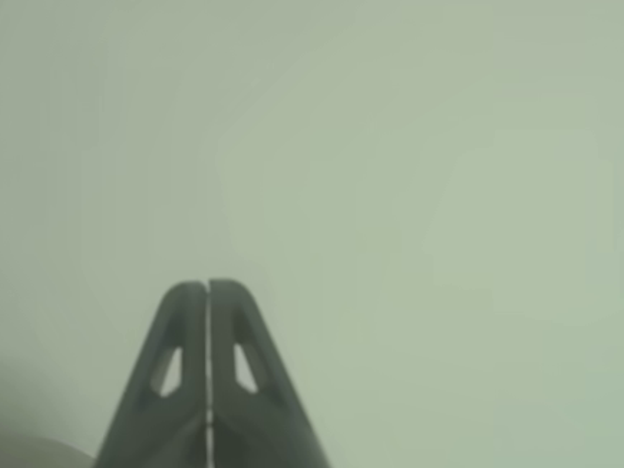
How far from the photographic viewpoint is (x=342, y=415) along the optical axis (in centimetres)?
93.3

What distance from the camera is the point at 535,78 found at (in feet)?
2.38

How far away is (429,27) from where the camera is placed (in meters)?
0.69

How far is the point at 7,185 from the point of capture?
0.75 meters

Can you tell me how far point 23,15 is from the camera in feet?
2.17

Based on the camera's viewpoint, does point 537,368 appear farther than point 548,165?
Yes

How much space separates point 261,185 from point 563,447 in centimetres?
54.4

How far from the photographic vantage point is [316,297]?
841 millimetres

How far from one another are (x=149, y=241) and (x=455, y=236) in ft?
1.13

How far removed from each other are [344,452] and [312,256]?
31.0cm

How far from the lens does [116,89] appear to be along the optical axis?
0.71 m

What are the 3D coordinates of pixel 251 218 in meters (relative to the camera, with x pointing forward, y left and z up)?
(0.787, 0.065, 0.017)

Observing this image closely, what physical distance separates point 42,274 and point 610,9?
663 millimetres

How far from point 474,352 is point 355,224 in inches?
9.28

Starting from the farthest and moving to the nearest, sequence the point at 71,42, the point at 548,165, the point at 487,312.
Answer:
the point at 487,312 → the point at 548,165 → the point at 71,42

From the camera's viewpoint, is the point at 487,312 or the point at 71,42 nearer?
the point at 71,42

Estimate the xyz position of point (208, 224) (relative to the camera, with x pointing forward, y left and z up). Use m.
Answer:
(0.788, 0.114, 0.010)

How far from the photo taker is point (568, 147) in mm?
765

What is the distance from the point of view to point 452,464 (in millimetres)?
975

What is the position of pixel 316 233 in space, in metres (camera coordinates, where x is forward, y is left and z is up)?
(0.800, -0.006, 0.000)

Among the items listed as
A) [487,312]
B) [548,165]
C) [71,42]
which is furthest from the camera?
[487,312]

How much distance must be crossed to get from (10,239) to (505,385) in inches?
24.95

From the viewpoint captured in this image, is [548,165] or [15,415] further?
[15,415]
